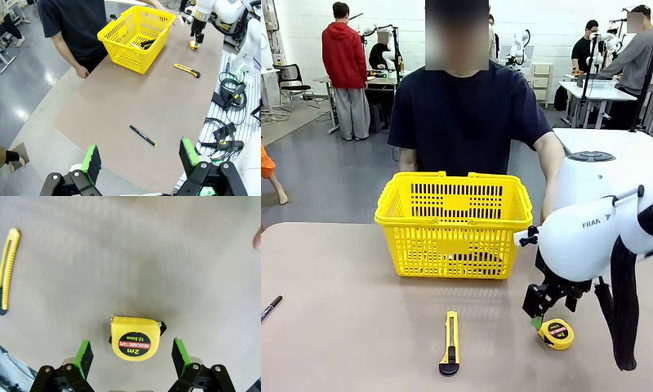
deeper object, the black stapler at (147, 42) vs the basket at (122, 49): The black stapler
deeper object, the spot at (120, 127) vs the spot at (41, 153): The spot at (41, 153)
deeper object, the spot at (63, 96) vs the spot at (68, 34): The spot at (63, 96)
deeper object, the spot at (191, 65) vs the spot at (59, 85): The spot at (59, 85)
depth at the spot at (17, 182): 1208 millimeters
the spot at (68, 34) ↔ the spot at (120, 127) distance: 602 millimeters
